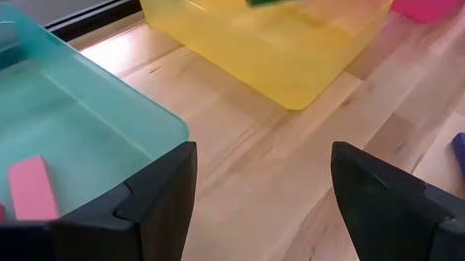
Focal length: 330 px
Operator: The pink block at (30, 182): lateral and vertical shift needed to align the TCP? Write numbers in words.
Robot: left by one hundred sixty-one millimetres / down by seventy-nine millimetres
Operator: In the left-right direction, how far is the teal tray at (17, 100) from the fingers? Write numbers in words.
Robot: left by two hundred twenty-three millimetres
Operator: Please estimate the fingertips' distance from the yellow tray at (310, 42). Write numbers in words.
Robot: three hundred thirteen millimetres
